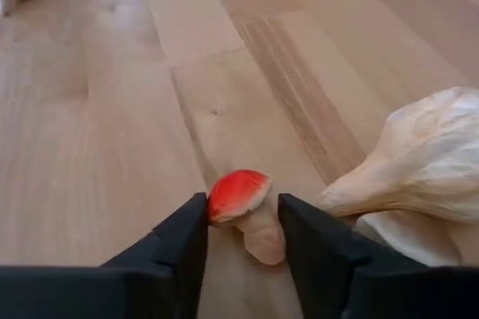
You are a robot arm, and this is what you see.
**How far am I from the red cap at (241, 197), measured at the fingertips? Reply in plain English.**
1.0 centimeters.

